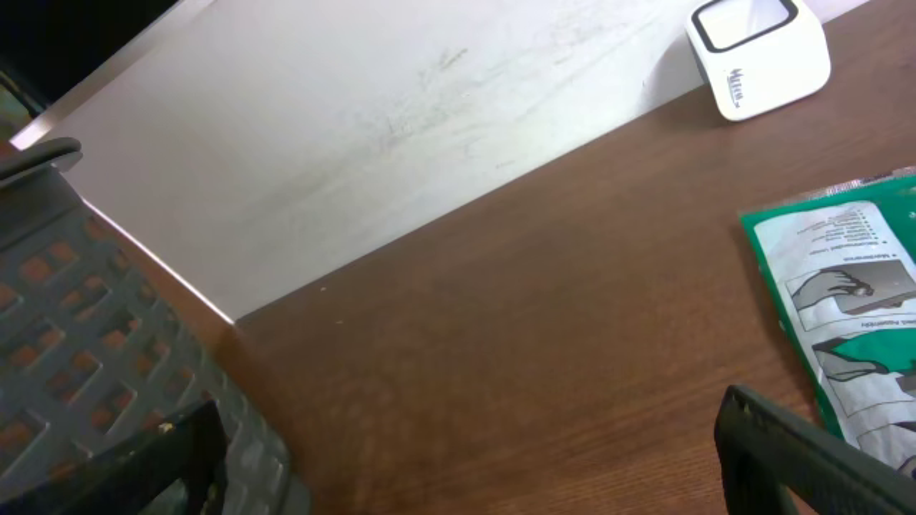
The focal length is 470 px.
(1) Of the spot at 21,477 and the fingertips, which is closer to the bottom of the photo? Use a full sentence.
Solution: The spot at 21,477 is closer to the bottom edge than the fingertips.
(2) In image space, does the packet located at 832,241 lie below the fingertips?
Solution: No.
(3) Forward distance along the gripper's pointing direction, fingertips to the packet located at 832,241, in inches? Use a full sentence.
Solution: The fingertips would draw level with the packet located at 832,241 after a forward move of 6.7 in.
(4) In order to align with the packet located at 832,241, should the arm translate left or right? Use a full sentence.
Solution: From the hand's current position, the packet located at 832,241 is to the right.
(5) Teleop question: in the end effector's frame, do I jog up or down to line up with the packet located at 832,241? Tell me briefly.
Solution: Shift down.
